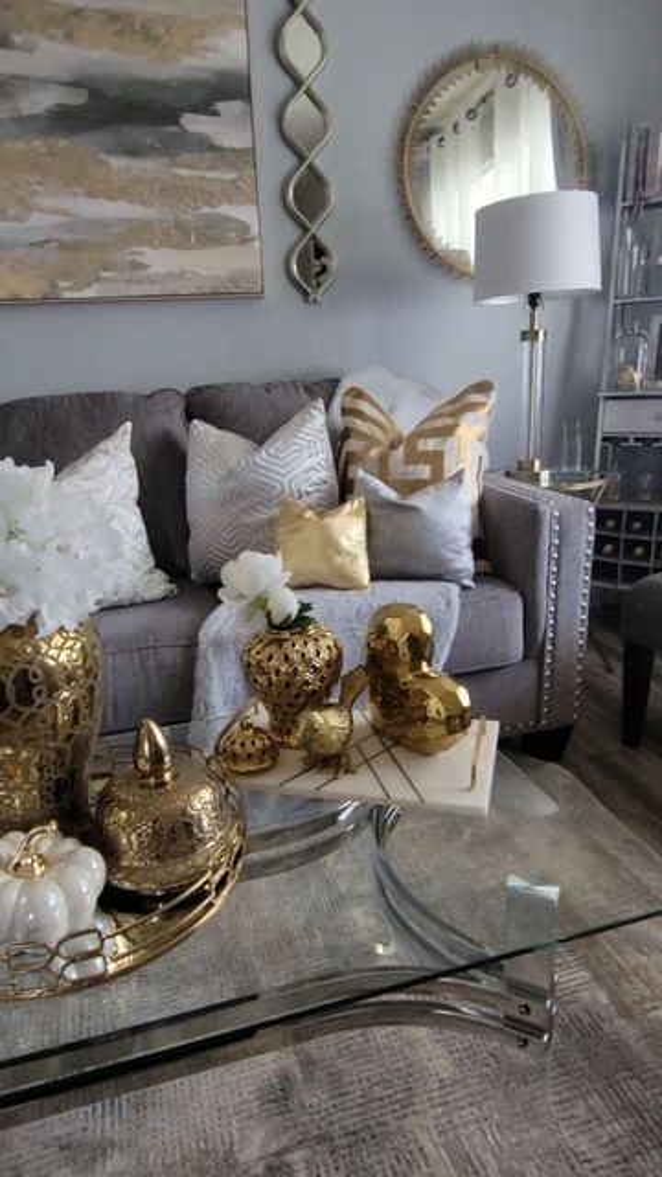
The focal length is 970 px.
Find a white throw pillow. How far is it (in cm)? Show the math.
Location: (124, 517)
Edge pixels: (100, 442), (142, 602)
Size in the image = √((142 − 100)² + (602 − 442)²) = 165 px
True size ≈ 40.2 cm
Distance from the camera = focal length × true size ÷ size in the image = 970 × 40.2 ÷ 165 = 236.3 cm
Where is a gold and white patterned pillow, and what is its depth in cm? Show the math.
Location: (420, 444)
Edge pixels: (341, 447), (486, 434)
Size in the image = √((486 − 341)² + (447 − 434)²) = 146 px
True size ≈ 37.3 cm
Distance from the camera = focal length × true size ÷ size in the image = 970 × 37.3 ÷ 146 = 247.8 cm
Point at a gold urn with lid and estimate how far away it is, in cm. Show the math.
Location: (168, 819)
Edge pixels: (149, 719), (179, 887)
Size in the image = √((179 − 149)² + (887 − 719)²) = 171 px
True size ≈ 24.2 cm
Distance from the camera = focal length × true size ÷ size in the image = 970 × 24.2 ÷ 171 = 137.3 cm
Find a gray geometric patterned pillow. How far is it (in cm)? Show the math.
Location: (252, 486)
Edge pixels: (190, 539), (326, 425)
Size in the image = √((326 − 190)² + (539 − 425)²) = 177 px
True size ≈ 44.9 cm
Distance from the camera = focal length × true size ÷ size in the image = 970 × 44.9 ÷ 177 = 246.1 cm
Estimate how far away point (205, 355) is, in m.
2.922
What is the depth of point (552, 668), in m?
2.348
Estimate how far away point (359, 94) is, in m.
2.855
